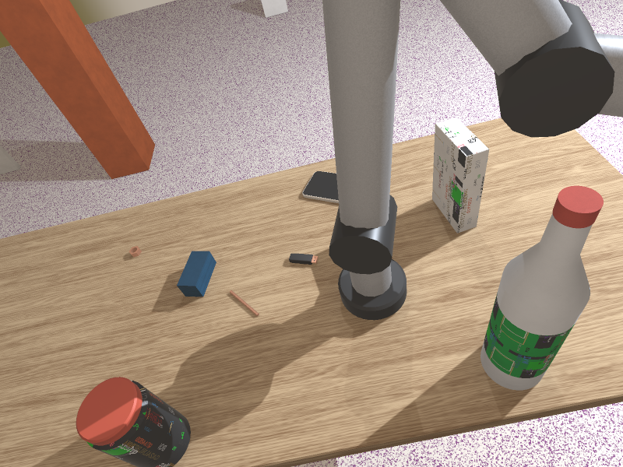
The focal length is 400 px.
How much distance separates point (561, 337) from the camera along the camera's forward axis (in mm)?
399

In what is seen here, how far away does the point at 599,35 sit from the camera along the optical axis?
0.317 metres

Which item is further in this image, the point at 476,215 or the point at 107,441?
the point at 476,215

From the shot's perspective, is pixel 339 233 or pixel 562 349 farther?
pixel 562 349

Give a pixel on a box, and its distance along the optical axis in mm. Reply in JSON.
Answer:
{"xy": [458, 173], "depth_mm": 599}

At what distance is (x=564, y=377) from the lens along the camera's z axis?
19.68 inches

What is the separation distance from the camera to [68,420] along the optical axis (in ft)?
1.949

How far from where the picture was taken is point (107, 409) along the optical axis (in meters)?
0.438

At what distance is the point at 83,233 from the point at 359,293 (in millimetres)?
649

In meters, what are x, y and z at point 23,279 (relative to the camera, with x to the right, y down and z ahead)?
(-0.593, 0.095, 0.818)

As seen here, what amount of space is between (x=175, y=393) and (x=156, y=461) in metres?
0.110

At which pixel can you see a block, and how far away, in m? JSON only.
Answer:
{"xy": [197, 273], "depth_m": 0.689}

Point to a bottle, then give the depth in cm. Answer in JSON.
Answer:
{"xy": [541, 295], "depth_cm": 36.0}

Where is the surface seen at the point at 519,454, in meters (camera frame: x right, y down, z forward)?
(0.544, 0.579, 1.038)

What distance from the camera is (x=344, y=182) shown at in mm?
432

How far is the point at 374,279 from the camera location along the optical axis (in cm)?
55.9

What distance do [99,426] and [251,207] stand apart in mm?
489

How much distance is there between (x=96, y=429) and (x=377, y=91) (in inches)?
17.59

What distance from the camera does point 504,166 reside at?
76.0cm

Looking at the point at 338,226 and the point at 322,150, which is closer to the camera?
the point at 338,226

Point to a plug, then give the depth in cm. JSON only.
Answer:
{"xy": [303, 258], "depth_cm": 69.6}
